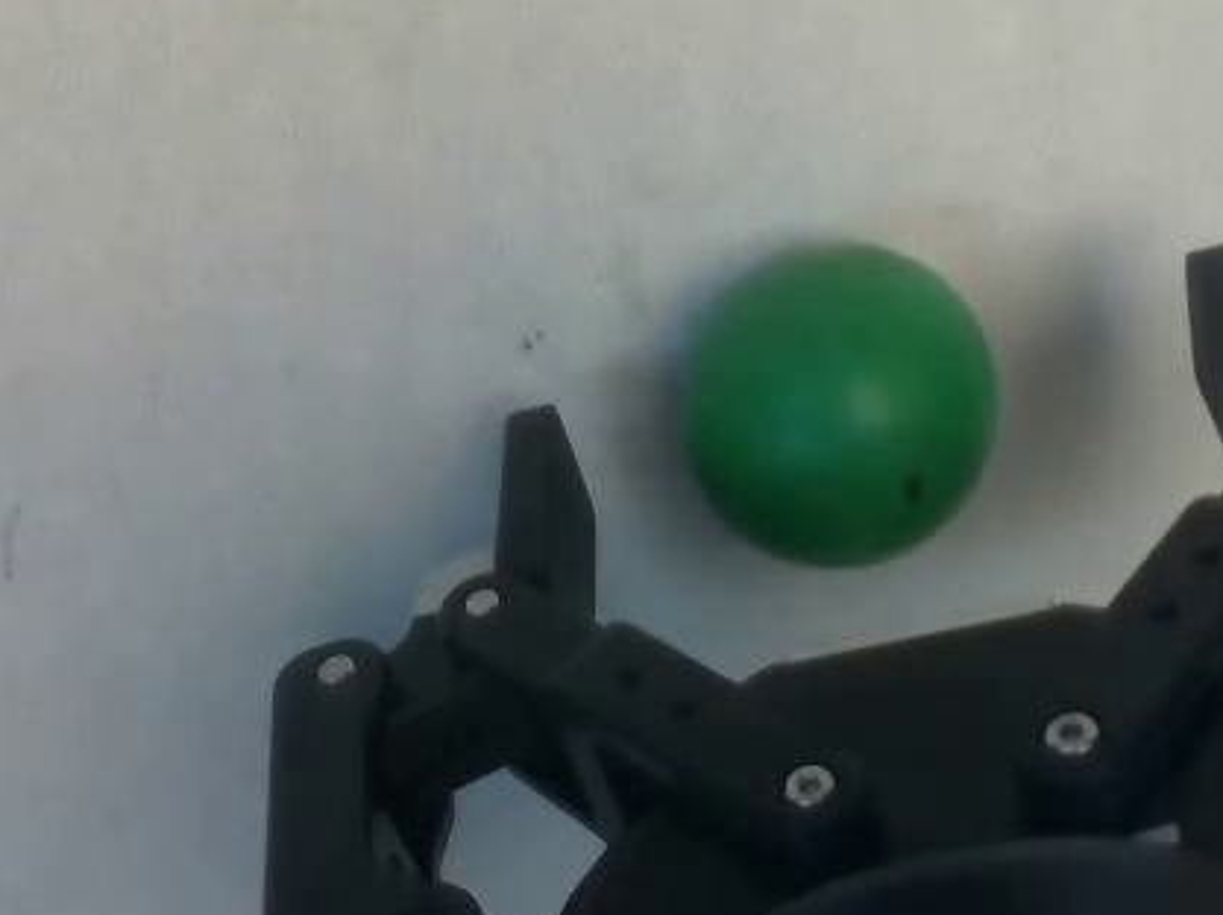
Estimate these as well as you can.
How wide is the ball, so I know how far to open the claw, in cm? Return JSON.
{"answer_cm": 4.2}

